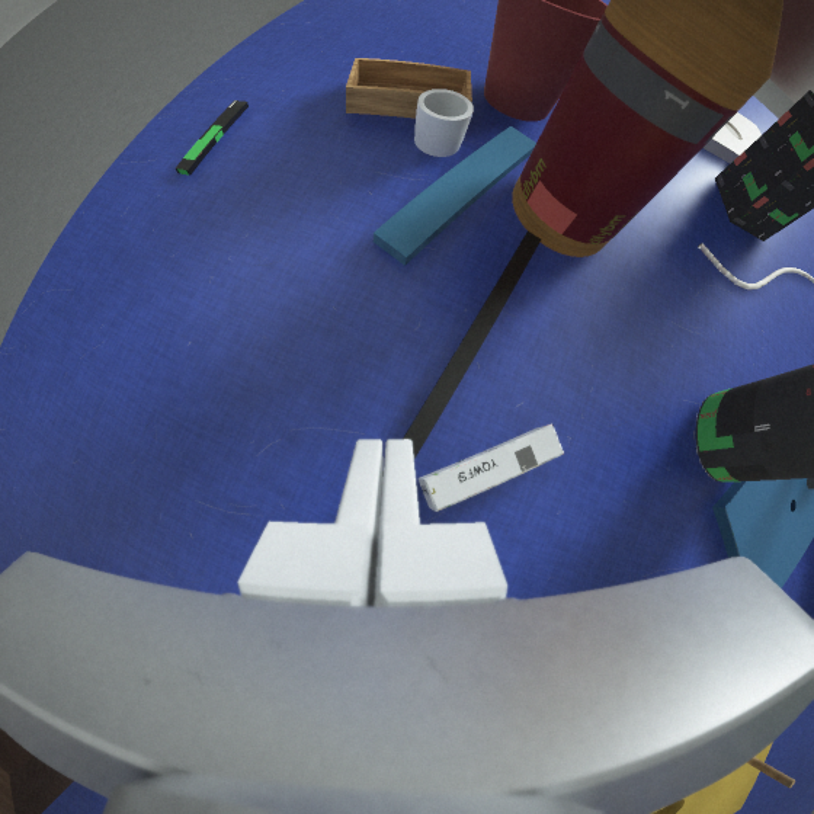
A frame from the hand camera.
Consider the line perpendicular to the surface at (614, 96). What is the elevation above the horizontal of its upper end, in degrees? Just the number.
0
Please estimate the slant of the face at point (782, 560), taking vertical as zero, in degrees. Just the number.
90
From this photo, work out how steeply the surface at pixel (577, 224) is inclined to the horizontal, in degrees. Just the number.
90
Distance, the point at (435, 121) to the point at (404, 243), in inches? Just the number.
3
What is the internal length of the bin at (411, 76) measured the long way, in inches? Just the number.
3
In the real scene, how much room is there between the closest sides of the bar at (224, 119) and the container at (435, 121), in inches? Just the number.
5
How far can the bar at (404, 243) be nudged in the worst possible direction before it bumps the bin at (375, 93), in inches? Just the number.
1
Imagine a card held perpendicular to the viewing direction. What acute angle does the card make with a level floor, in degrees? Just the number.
11
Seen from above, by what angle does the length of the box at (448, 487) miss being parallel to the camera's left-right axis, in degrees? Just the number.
22
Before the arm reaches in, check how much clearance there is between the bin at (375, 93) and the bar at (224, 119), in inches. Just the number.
3
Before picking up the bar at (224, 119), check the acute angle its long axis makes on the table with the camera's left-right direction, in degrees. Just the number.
69
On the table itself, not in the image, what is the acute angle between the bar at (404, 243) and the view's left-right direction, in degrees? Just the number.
50
